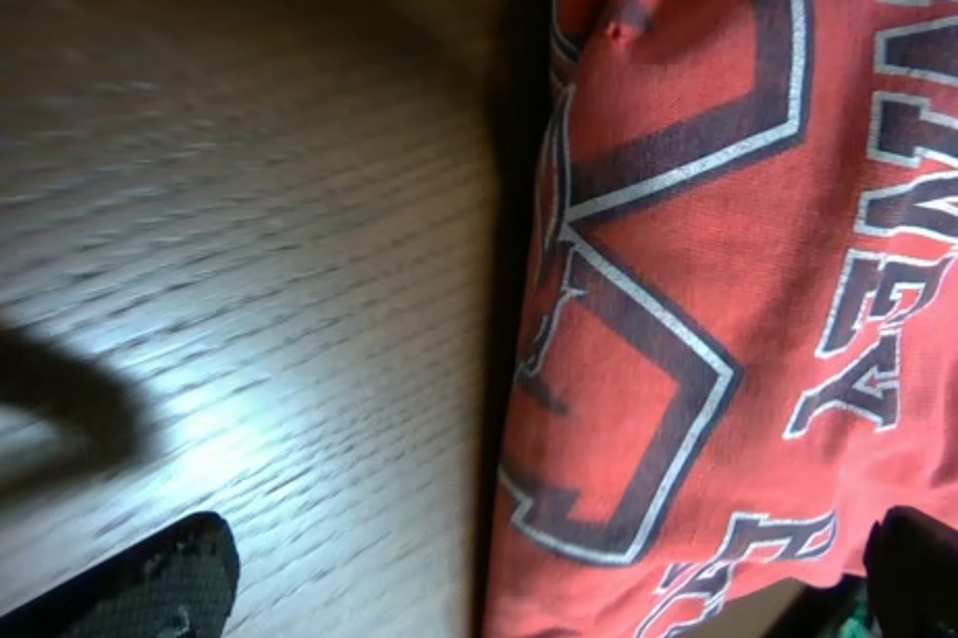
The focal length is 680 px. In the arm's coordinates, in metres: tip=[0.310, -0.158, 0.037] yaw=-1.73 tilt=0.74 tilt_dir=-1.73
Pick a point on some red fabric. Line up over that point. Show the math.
Red fabric: at (850, 96)
Going straight down, the gripper lands at: (373, 399)
Error right in the image: about 0.063 m
Error up in the image: about 0.056 m
Image right, in the arm's axes = (cos(yaw), sin(yaw)) = (cos(-1.73), sin(-1.73)) = (-0.159, -0.987)
Image up, in the arm's axes = (-sin(yaw), cos(yaw)) = (0.987, -0.159)
Move = error right * image right + error up * image up = 0.063 * (-0.159, -0.987) + 0.056 * (0.987, -0.159) = (0.045, -0.071) m
New position = tip + move = (0.310, -0.158) + (0.045, -0.071) = (0.355, -0.229) m
Length of the move = sqrt(0.045^2 + (-0.071)^2) = 0.084 m
Lined up already (within 0.02 m)? 0.084 >= 0.02, so no
